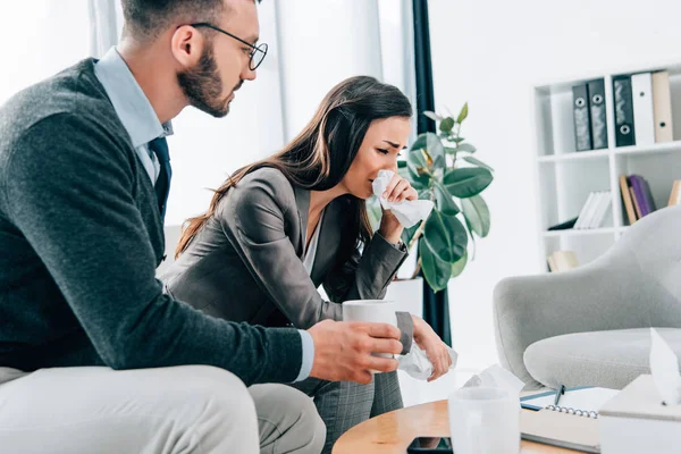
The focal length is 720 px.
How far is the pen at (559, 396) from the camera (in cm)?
121.9
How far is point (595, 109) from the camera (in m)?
3.141
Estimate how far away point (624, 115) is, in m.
3.061
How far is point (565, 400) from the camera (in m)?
1.191
